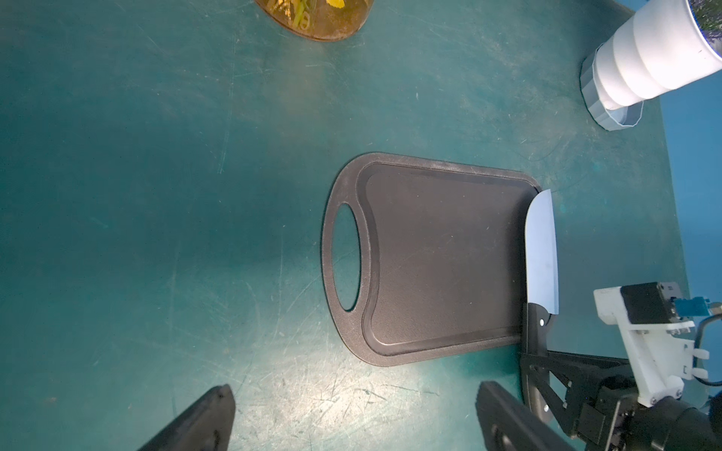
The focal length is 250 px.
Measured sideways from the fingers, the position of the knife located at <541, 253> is 9 inches to the right.
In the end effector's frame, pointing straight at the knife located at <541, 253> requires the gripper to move down.
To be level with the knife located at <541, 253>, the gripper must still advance 9 inches.
